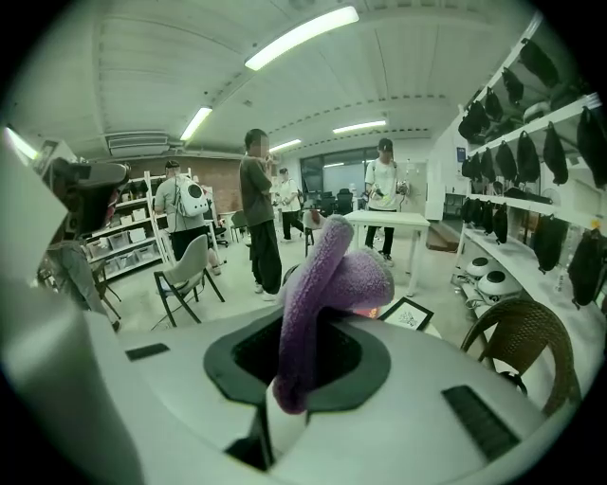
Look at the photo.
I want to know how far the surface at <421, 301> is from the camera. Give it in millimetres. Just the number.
1088
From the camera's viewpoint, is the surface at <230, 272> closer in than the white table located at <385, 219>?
no
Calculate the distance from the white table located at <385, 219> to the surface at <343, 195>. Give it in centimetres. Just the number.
316.2
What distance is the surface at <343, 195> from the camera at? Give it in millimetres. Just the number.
4153
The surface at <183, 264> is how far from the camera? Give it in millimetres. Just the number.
823
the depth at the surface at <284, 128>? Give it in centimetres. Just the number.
320.9
